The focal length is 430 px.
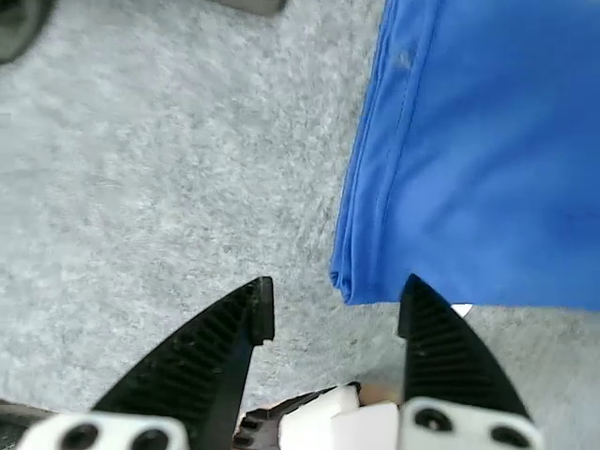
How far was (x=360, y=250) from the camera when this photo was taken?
0.211 meters

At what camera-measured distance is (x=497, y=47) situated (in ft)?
0.585

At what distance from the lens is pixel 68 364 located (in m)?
0.261

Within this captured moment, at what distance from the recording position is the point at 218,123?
197 mm

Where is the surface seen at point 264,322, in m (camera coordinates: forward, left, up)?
(0.121, 0.007, -0.029)

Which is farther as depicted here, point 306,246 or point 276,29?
point 306,246

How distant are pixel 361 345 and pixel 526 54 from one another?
0.173 meters

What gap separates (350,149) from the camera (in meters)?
0.202

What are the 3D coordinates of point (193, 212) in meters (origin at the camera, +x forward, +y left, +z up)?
(0.217, 0.049, 0.004)

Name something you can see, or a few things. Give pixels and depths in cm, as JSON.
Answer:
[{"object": "blue shirt", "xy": [488, 140], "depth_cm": 19.5}]

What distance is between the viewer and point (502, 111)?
19.0 centimetres

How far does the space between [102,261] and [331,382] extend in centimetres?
15.4

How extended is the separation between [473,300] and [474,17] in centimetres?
13.9

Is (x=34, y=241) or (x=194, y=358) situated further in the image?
(x=34, y=241)

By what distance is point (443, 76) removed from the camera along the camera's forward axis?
0.595 feet

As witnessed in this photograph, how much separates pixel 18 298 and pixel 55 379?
0.062 m

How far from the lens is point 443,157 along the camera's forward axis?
19.9cm

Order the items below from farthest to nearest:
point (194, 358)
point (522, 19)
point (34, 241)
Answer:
point (34, 241) → point (522, 19) → point (194, 358)
